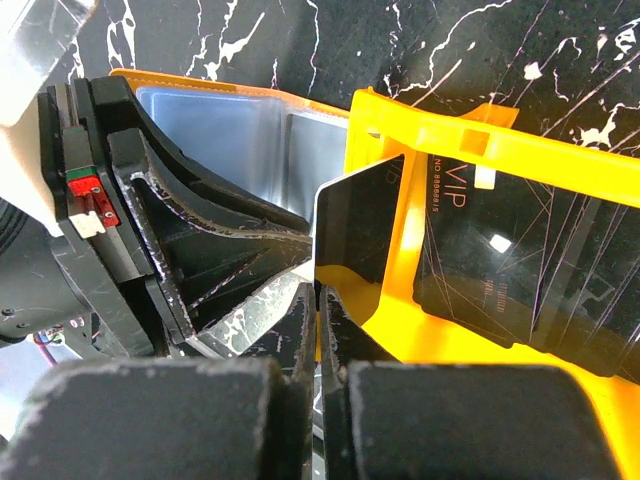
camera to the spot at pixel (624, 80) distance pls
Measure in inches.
Approximately 5.7 in.
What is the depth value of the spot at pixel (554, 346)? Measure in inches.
Approximately 7.5 in.
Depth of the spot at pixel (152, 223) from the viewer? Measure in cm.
Approximately 13.1 cm.
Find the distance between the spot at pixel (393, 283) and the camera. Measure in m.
Approximately 0.221 m.
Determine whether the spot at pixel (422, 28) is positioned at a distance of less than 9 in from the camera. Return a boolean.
True
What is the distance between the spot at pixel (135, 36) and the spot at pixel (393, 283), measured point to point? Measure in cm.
Approximately 21.5 cm.
